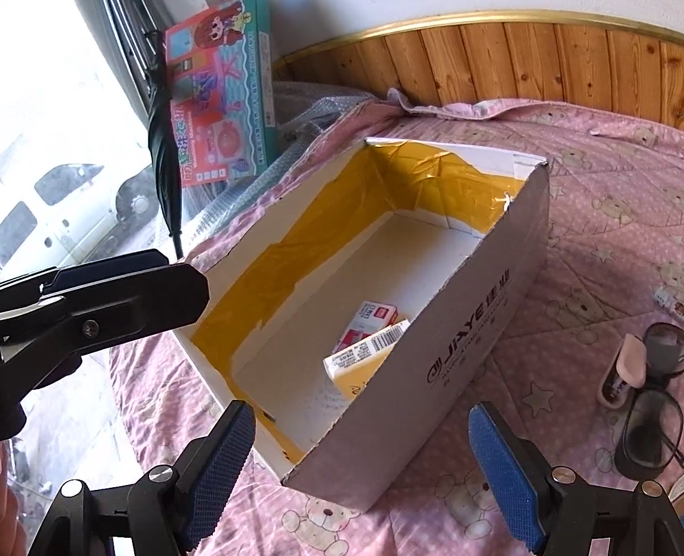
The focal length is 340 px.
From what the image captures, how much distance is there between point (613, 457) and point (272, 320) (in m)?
0.359

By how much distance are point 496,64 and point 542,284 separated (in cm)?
44.8

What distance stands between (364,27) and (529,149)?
46.0cm

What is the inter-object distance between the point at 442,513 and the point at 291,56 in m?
1.027

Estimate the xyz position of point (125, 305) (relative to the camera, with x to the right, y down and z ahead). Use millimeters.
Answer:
(-57, 6, 75)

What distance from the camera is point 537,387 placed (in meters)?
0.225

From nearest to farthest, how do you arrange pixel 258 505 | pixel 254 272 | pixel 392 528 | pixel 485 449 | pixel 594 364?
pixel 485 449, pixel 392 528, pixel 594 364, pixel 258 505, pixel 254 272

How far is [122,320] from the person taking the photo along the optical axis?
75mm

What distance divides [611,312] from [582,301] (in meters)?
0.032

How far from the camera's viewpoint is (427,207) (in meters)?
0.393

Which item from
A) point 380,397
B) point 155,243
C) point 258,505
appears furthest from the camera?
point 155,243

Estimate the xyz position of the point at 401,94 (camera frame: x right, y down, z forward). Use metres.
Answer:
(0.125, -0.410, 0.666)

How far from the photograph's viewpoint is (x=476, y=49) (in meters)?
0.483

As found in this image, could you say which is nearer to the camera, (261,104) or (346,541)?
(346,541)

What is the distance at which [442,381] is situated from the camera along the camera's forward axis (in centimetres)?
21.1

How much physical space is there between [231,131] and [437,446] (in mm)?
760

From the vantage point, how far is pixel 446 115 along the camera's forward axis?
1.970 ft

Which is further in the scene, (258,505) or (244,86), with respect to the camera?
(244,86)

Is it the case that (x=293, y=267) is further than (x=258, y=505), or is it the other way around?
(x=293, y=267)

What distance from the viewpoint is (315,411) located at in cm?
29.1

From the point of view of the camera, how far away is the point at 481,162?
291 millimetres

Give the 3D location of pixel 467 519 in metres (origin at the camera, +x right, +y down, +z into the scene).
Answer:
(0.086, 0.165, 0.178)

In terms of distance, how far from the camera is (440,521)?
0.185m
